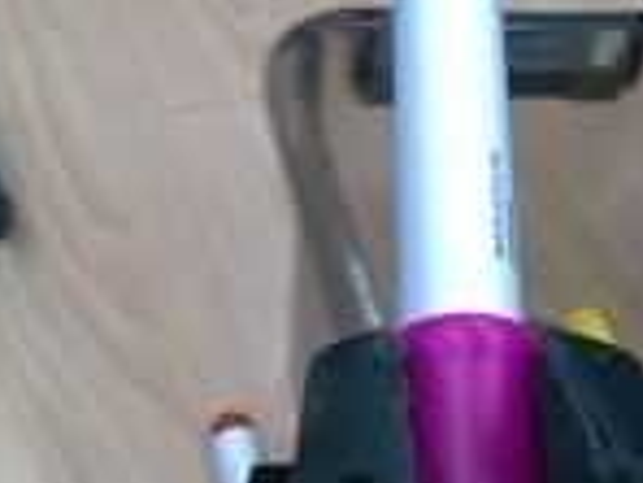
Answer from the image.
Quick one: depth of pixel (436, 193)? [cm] ~12 centimetres
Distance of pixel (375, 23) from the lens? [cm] ~28 centimetres
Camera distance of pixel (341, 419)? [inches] ~3 inches
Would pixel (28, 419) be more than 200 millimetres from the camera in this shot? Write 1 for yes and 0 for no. 1
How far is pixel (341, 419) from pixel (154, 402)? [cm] ~26 centimetres
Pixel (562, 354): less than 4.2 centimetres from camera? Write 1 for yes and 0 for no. 0
